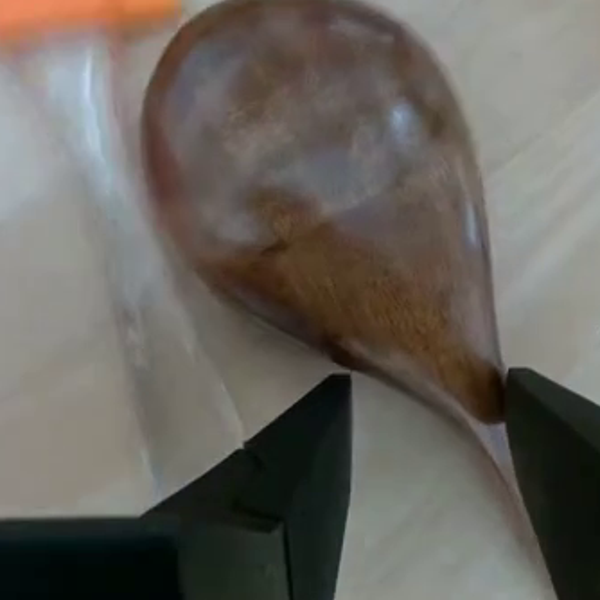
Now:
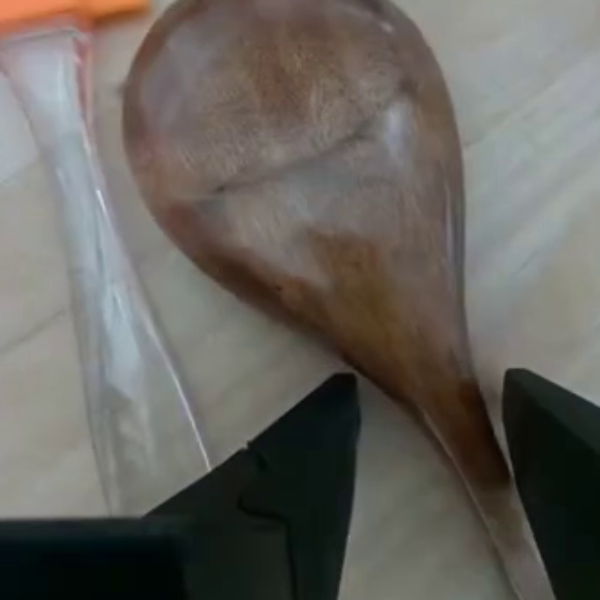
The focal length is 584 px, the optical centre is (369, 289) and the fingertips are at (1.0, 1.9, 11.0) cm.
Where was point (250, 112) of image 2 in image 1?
[288, 158]
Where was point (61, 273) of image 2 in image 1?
[98, 291]
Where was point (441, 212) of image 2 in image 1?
[475, 247]
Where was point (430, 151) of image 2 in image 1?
[463, 191]
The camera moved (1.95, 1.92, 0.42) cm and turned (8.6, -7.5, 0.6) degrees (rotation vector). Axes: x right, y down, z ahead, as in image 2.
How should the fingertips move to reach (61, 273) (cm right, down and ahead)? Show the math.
Same point in image 1: (98, 291)
Lens distortion: small
With the camera's turn undone = (98, 291) rotated by (-8.6, 7.5, -0.6) degrees = (184, 380)
Disparity in x = 184 - 61 = 123 px
Pixels from centre = 184 - 369 = -185 px
Depth = (focal length * move right - pixels from centre * move ahead) / disparity = (584 * 1.95 - (-185) * 0.42) / 123 = (1138.8 - (-77.7)) / 123 = 1216.5 / 123 = 9.9 cm
Right of the camera = (x - centre x) * depth / focal length = (61 - 369) * 9.9 / 584 = -5.2 cm
Down from the camera = (y - centre y) * depth / focal length = (273 - 289) * 9.9 / 584 = -0.3 cm
From the fingertips = (right, down, depth) - fingertips = (-5.2, -0.3, 9.9) - (1.0, 1.9, 11.0) = (-6.2, -2.2, -1.1) cm
Would closing now pinch that exact spot? no
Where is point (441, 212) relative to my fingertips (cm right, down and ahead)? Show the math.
Same point in image 1: (475, 247)
Lens distortion: small
With the camera's turn undone = (475, 247) rotated by (-8.6, 7.5, -0.6) degrees = (557, 333)
Disparity in y = 333 - 212 = 121 px
Pixels from centre = 333 - 289 = 44 px
Depth = (focal length * move down - pixels from centre * move ahead) / disparity = (584 * 1.92 - 44 * 0.42) / 121 = (1121.28 - 18.48) / 121 = 1102.8 / 121 = 9.1 cm
Right of the camera = (x - centre x) * depth / focal length = (441 - 369) * 9.1 / 584 = 1.1 cm
Down from the camera = (y - centre y) * depth / focal length = (212 - 289) * 9.1 / 584 = -1.2 cm
From the fingertips = (right, down, depth) - fingertips = (1.1, -1.2, 9.1) - (1.0, 1.9, 11.0) = (0.1, -3.1, -1.9) cm
Would closing now pinch that exact spot? no
